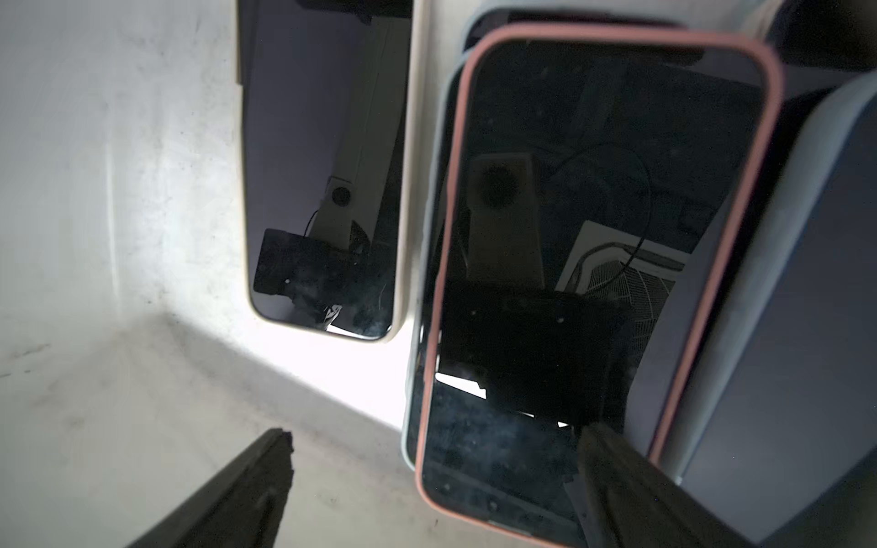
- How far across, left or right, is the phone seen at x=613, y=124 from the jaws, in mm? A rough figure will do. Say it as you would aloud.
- Right fifty-one millimetres
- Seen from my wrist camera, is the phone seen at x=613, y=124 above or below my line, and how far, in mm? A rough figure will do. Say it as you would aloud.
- Up eighty-three millimetres
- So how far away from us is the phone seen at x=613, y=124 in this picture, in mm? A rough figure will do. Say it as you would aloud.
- Eighty-eight millimetres
